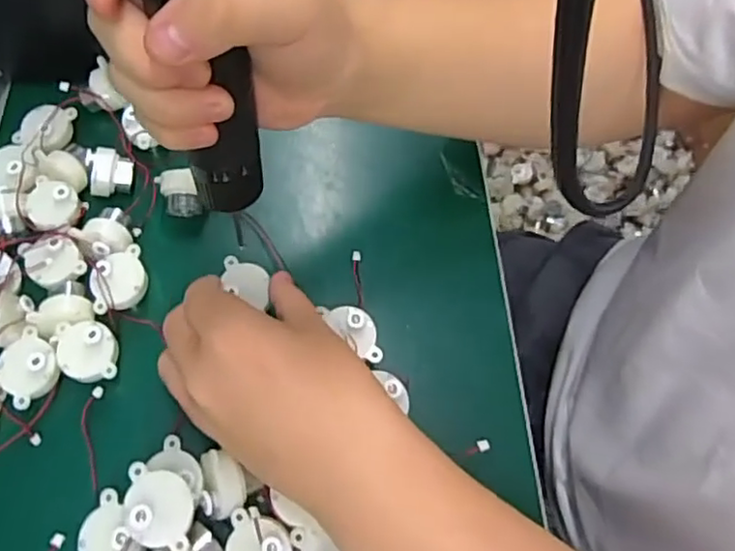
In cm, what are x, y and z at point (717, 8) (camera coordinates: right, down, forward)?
(17.3, -13.6, 32.9)

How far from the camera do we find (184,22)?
0.20 metres

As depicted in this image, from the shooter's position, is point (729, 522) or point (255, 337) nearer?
point (255, 337)

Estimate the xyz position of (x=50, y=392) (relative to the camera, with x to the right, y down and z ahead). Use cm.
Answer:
(-18.0, 6.6, 34.9)

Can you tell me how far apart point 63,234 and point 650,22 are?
36.4cm

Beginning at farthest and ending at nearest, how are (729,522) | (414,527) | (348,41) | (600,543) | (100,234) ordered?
1. (600,543)
2. (100,234)
3. (729,522)
4. (414,527)
5. (348,41)

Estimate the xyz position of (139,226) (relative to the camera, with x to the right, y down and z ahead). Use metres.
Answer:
(-0.152, -0.033, 0.404)

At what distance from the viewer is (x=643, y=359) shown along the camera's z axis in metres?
0.40

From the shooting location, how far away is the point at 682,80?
0.37 metres

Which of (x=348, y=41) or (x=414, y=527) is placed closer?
(x=348, y=41)

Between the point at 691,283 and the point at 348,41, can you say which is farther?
the point at 691,283

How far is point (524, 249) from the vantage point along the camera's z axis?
60.4 cm

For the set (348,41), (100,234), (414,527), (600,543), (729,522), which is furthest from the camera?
(600,543)

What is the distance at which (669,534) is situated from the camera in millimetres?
364

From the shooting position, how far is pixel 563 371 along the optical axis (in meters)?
0.50

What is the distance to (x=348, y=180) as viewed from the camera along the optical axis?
1.416 ft

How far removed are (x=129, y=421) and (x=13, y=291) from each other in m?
0.11

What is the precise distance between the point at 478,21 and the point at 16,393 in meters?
0.32

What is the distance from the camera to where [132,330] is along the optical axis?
0.37 m

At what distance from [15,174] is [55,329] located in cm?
10.9

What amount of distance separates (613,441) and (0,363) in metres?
0.35

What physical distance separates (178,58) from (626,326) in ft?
1.06

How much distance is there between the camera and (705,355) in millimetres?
361
